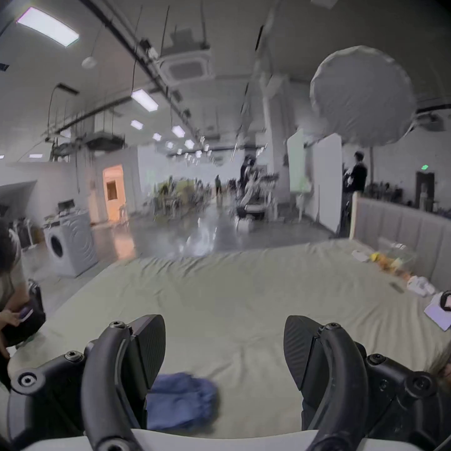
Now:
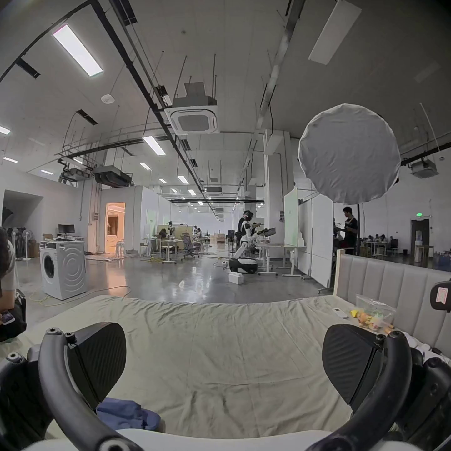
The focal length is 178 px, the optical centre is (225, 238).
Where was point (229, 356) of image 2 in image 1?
[266, 304]
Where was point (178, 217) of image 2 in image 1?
[177, 171]
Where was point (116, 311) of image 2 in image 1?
[137, 274]
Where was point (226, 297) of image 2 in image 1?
[237, 246]
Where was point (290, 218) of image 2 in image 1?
[294, 163]
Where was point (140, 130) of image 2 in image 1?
[127, 88]
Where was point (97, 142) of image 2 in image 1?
[82, 111]
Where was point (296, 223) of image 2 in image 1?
[302, 167]
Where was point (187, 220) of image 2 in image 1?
[187, 173]
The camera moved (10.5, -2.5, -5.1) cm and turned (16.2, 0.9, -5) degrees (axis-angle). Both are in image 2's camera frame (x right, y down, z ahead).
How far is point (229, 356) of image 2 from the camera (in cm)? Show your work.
In image 1: (266, 304)
Lens distortion: too large to triangulate
Estimated depth ≈ 62.8 cm
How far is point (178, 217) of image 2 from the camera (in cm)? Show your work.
In image 1: (177, 171)
Lens distortion: small
Without the rotation = (177, 171) rotated by (-16.2, -0.9, 5) degrees = (181, 220)
Shift in x = 181 - 178 = 3 px, too small to triangulate
Estimated depth ≈ 786.6 cm
